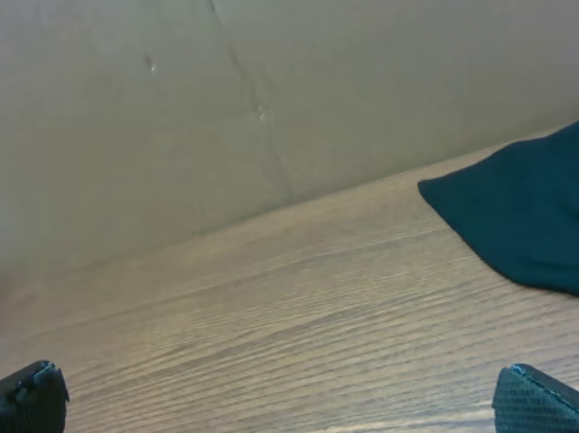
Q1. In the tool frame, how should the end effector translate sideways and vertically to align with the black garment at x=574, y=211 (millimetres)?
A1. Right 254 mm, then down 88 mm.

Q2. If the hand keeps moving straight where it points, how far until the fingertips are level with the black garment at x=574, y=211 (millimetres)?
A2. Approx. 293 mm.

